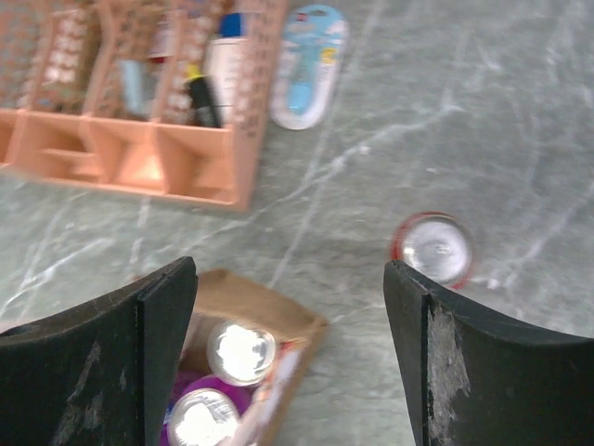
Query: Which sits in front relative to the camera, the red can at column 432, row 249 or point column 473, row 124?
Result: The red can at column 432, row 249
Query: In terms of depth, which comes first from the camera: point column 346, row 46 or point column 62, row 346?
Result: Point column 62, row 346
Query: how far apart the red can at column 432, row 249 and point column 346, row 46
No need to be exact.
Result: ~29cm
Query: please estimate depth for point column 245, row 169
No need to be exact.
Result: ~40cm
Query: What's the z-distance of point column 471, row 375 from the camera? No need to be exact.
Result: ~7cm
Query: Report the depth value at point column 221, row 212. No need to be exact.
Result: ~43cm
